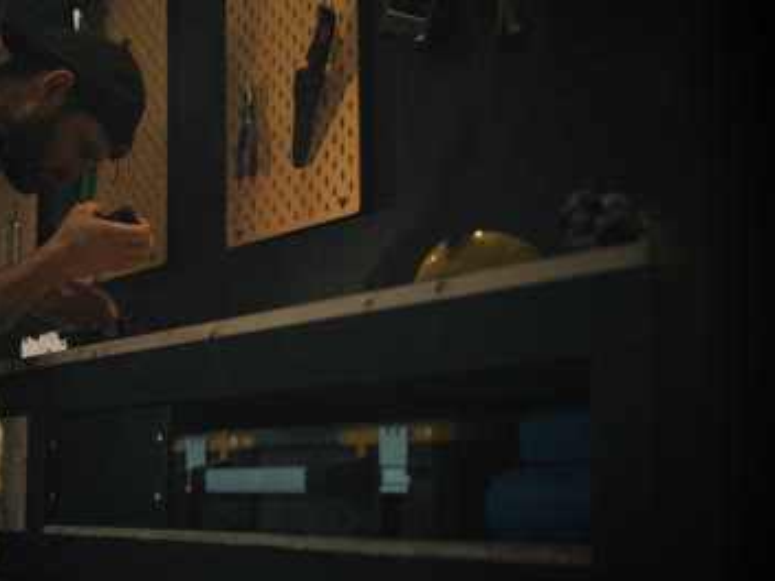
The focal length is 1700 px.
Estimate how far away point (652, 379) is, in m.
2.754
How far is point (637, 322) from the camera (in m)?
2.770
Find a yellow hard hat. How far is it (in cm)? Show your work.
Pixel: (474, 254)
Opposite edges: (421, 265), (533, 245)
Size in pixels = √((533 − 421)² + (265 − 245)²) = 114 px
Physical size ≈ 22.5 cm
Distance from the camera = focal length × physical size ÷ size in pixels = 1700 × 22.5 ÷ 114 = 335.5 cm
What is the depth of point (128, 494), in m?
3.922
